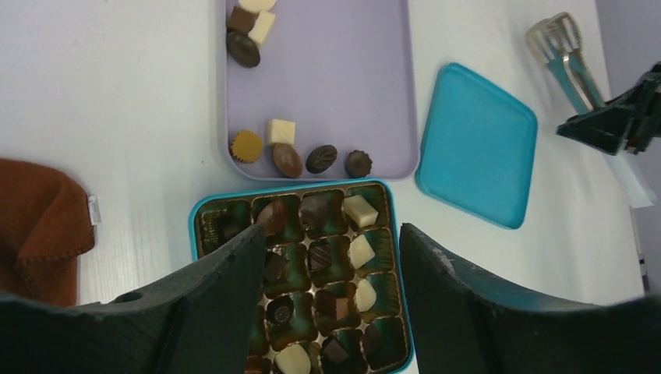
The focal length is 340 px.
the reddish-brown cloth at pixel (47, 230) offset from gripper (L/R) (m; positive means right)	-0.21
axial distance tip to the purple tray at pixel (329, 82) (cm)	24
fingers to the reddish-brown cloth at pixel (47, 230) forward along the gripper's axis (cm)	5
